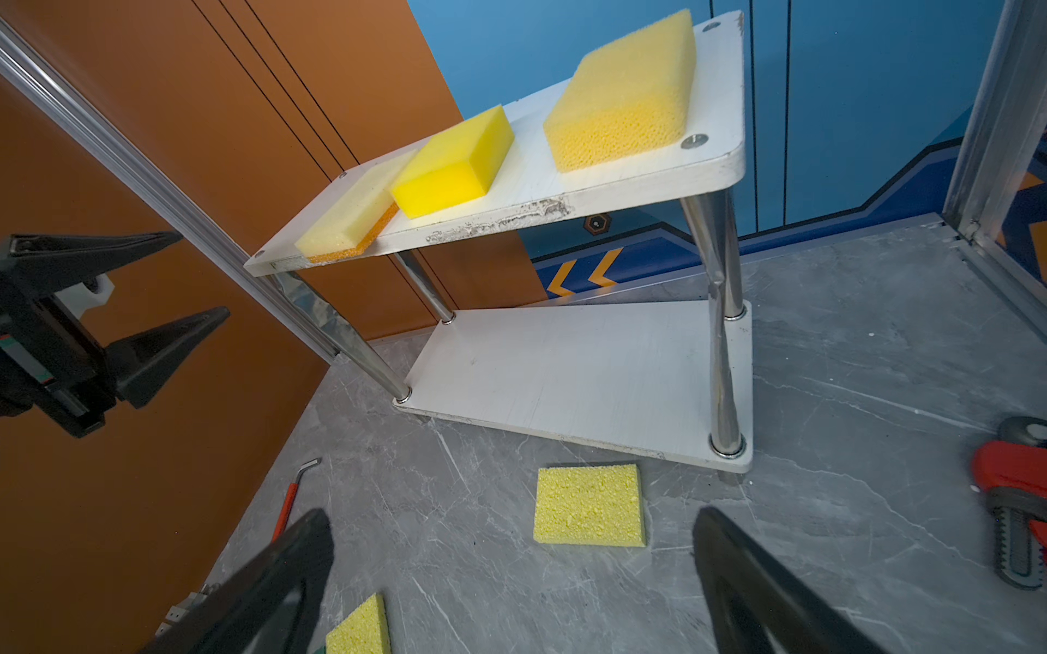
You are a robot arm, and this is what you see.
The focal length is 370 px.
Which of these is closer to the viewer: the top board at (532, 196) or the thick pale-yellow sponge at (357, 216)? top board
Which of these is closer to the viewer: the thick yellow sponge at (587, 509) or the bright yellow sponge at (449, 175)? bright yellow sponge
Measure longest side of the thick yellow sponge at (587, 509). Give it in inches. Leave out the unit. 4.8
